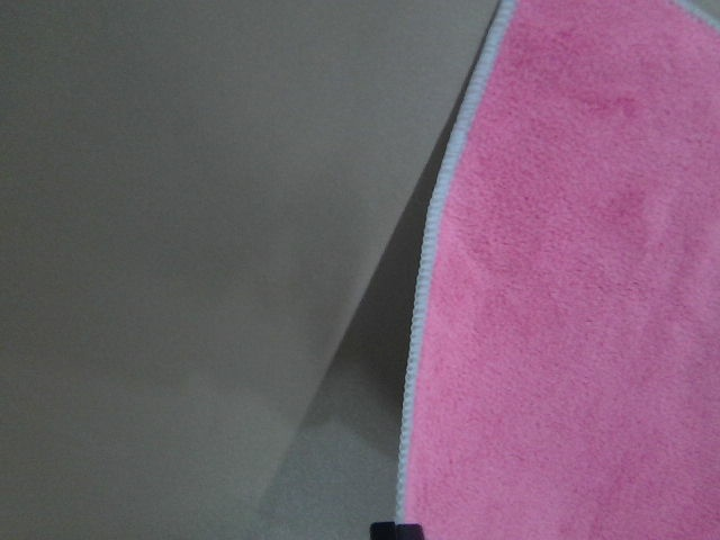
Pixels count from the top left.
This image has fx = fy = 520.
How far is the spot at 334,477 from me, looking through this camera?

20.9 cm

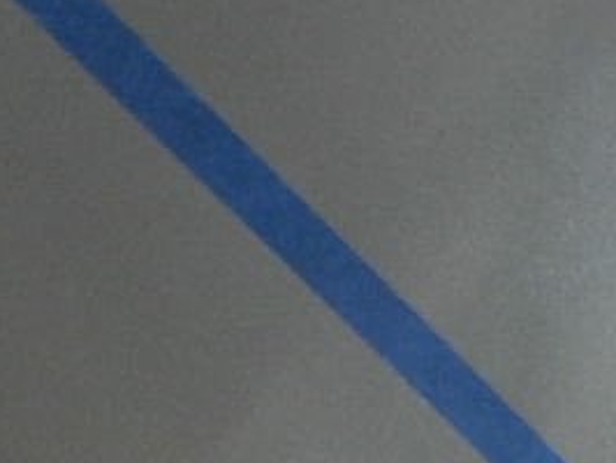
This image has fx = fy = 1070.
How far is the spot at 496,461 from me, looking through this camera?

19.7 cm

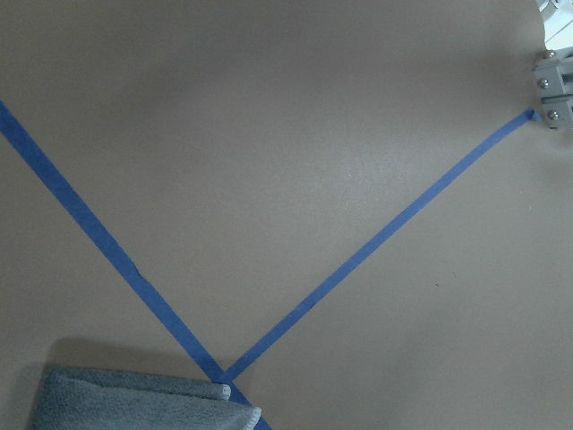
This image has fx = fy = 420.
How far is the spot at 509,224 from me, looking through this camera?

39.4 cm

